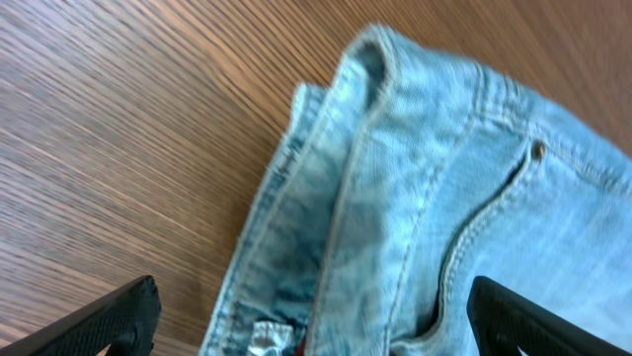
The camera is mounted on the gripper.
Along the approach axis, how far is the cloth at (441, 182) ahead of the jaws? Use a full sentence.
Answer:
The approach-axis offset between the TCP and the cloth at (441, 182) is 0.088 metres.
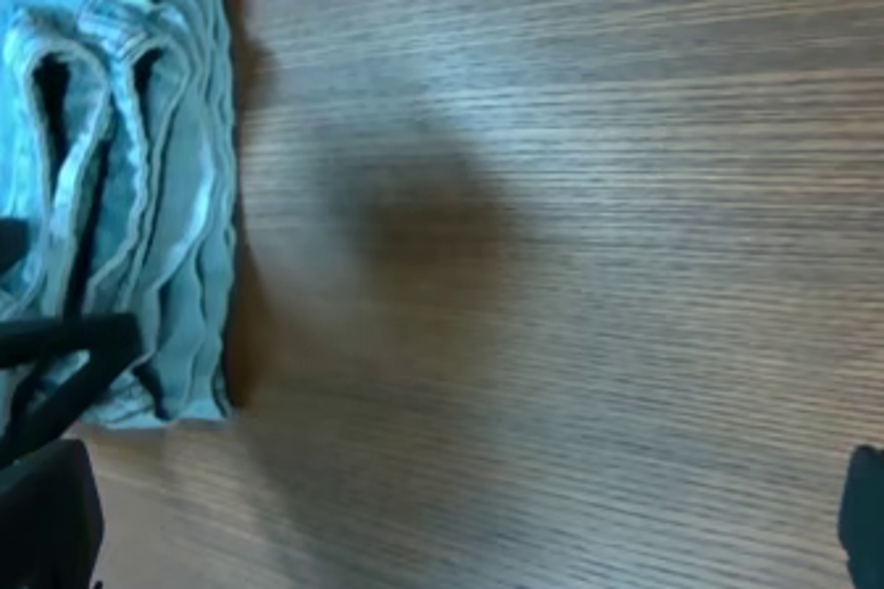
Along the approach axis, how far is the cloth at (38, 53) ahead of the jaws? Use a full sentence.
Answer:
The approach-axis offset between the TCP and the cloth at (38, 53) is 0.220 metres.
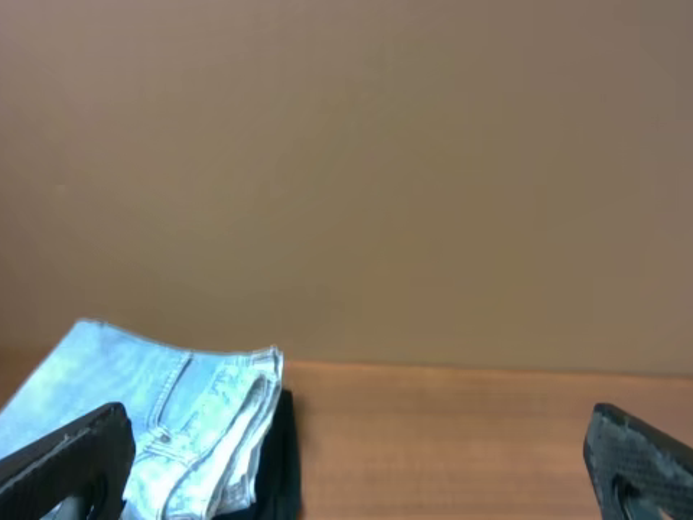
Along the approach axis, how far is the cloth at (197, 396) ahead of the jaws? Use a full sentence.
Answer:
The approach-axis offset between the TCP and the cloth at (197, 396) is 0.284 metres.
